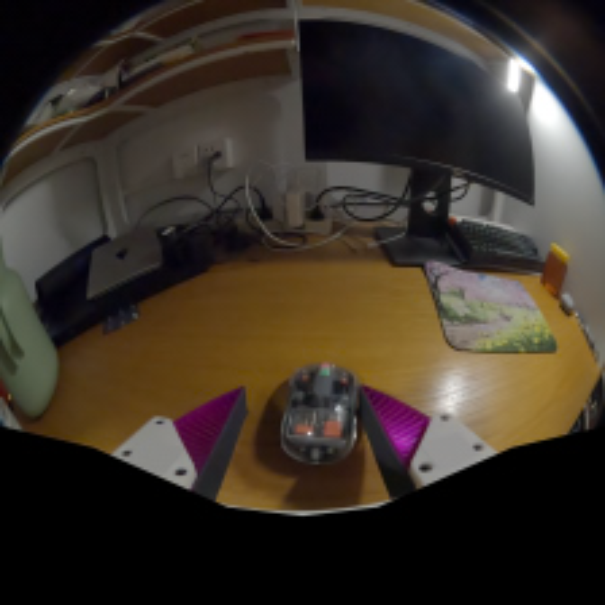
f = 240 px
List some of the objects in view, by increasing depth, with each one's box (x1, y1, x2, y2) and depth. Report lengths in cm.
- silver laptop: [86, 227, 162, 300], 39.7 cm
- white power adapter: [284, 189, 305, 230], 47.0 cm
- white wall socket: [200, 138, 235, 170], 49.4 cm
- white wall socket: [173, 146, 197, 178], 51.2 cm

